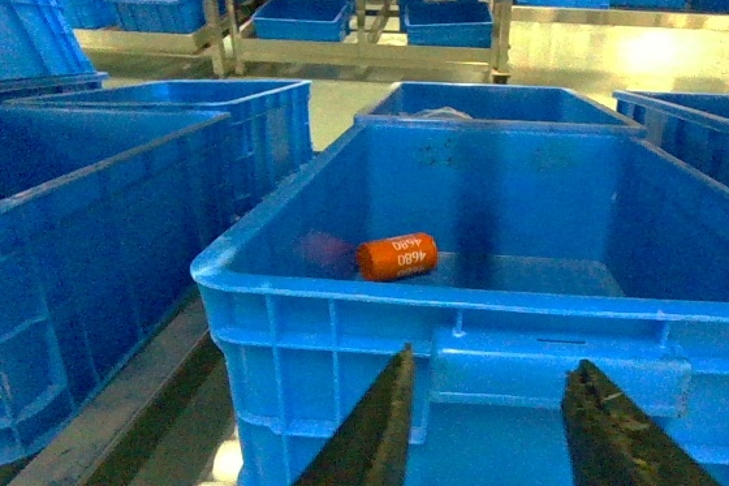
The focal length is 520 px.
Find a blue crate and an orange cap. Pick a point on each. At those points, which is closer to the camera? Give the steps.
Blue crate: pixel (521, 314), depth ≈ 20.7 cm
Orange cap: pixel (397, 256), depth ≈ 56.5 cm
Compare the depths: 20.7 < 56.5
Closer: blue crate
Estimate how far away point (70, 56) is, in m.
0.992
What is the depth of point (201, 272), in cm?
22.1
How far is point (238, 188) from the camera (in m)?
0.714
